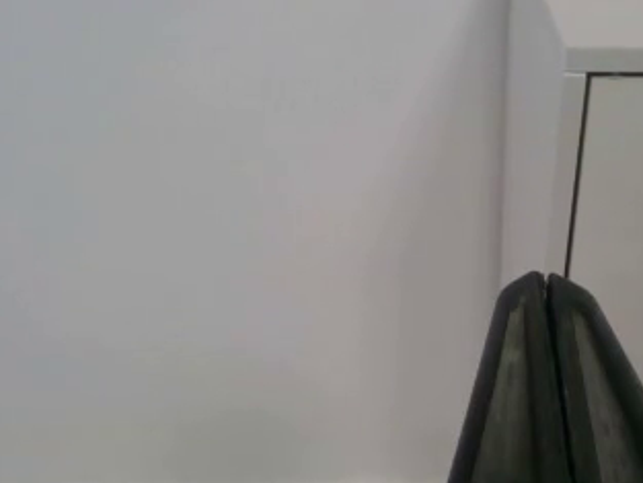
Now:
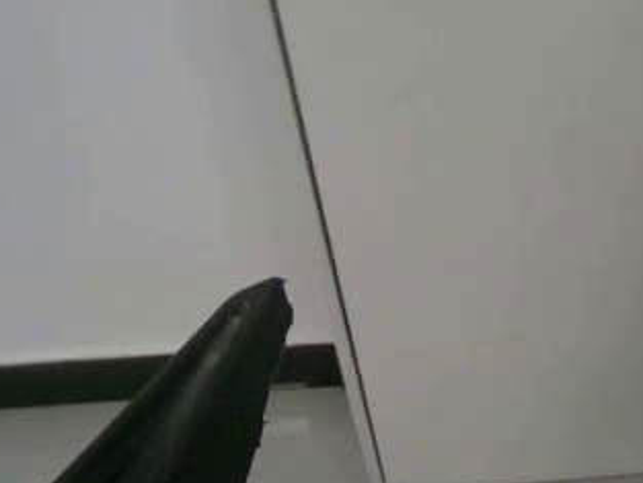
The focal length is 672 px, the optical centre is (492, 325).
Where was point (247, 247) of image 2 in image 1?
[310, 297]
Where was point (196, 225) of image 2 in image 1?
[257, 274]
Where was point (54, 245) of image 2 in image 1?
[108, 294]
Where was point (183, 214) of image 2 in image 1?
[244, 263]
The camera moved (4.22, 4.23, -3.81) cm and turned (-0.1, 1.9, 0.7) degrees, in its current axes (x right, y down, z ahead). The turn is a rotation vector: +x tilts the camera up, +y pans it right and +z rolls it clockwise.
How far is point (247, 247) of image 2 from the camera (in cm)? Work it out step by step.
Match in image 1: (310, 297)
Lens distortion: small
With the camera's turn undone = (310, 297) rotated by (0.1, -1.9, -0.7) degrees = (286, 298)
Disparity in y = 298 - 247 = 51 px
Pixels from centre = 298 - 325 = -27 px
Depth = (focal length * move down - pixels from centre * move ahead) / disparity = (672 * 4.23 - (-27) * (-3.81)) / 51 = (2842.56 - 102.87) / 51 = 2739.69 / 51 = 53.7 cm
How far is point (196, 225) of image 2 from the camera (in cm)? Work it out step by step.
Match in image 1: (257, 274)
Lens distortion: small
With the camera's turn undone = (257, 274) rotated by (0.1, -1.9, -0.7) degrees = (231, 275)
Disparity in y = 275 - 225 = 50 px
Pixels from centre = 275 - 325 = -50 px
Depth = (focal length * move down - pixels from centre * move ahead) / disparity = (672 * 4.23 - (-50) * (-3.81)) / 50 = (2842.56 - 190.5) / 50 = 2652.06 / 50 = 53.0 cm
